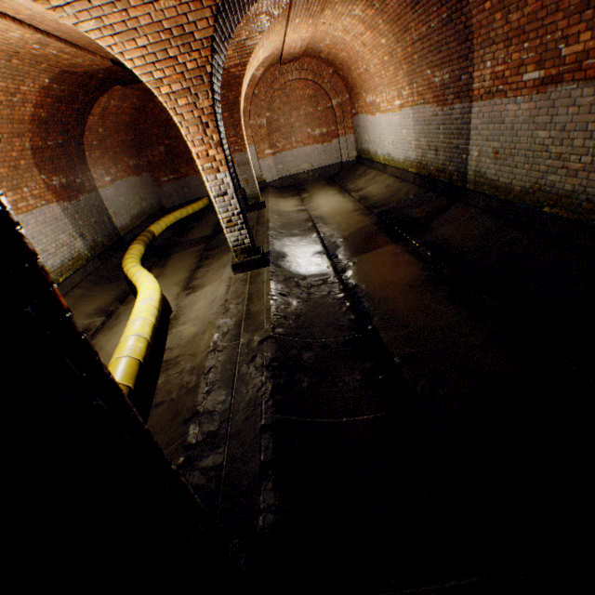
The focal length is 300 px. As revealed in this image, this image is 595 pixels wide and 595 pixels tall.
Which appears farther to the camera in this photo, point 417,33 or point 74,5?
point 417,33

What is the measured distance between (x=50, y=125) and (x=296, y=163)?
944 cm

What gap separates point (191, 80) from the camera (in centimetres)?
415

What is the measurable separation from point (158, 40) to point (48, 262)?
584cm

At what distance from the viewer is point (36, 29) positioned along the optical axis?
4594 millimetres

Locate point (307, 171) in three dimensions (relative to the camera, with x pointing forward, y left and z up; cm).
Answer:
(1447, -47, 613)

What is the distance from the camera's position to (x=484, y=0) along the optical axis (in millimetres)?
4363

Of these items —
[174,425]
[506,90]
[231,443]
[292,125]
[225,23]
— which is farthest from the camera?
[292,125]

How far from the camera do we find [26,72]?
19.3 feet

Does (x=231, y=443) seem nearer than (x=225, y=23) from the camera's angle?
Yes

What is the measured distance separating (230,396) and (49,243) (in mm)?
7131

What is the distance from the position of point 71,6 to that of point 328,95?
38.4ft

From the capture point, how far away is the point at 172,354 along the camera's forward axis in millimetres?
4543

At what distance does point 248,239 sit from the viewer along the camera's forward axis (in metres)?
5.57

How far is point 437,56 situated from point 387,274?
4647mm

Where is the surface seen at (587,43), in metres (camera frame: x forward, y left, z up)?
(3.37, -3.28, 2.88)

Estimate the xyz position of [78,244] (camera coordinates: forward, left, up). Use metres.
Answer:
(8.17, 6.01, 1.47)

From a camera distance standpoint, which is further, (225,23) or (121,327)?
(121,327)

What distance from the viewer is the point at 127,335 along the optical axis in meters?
4.18

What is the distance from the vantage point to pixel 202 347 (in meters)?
4.18

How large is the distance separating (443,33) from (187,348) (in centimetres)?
723

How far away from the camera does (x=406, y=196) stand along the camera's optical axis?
8.20 meters

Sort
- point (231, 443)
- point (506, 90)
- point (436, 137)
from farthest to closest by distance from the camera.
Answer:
1. point (436, 137)
2. point (506, 90)
3. point (231, 443)
